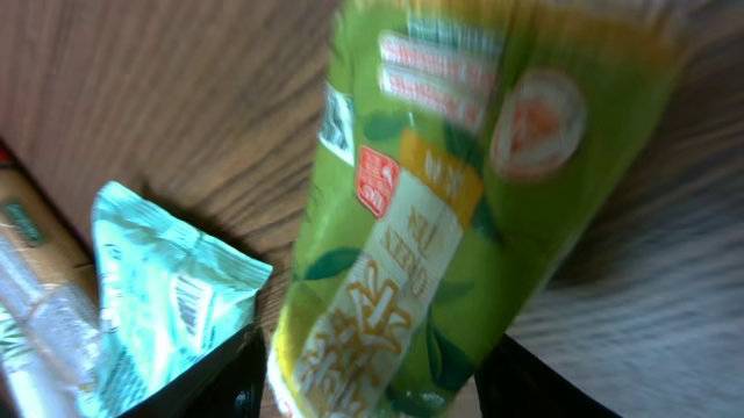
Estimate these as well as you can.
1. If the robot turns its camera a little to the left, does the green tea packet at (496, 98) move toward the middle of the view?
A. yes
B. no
B. no
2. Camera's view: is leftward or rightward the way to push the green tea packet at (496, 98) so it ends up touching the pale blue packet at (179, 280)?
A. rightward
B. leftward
B. leftward
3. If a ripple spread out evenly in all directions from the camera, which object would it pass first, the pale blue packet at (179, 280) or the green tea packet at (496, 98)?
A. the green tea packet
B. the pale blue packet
A. the green tea packet
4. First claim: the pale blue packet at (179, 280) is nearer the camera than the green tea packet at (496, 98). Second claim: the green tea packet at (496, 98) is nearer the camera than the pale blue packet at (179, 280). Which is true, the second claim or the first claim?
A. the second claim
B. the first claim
A. the second claim
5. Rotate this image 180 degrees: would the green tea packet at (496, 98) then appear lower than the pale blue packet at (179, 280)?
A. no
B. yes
B. yes
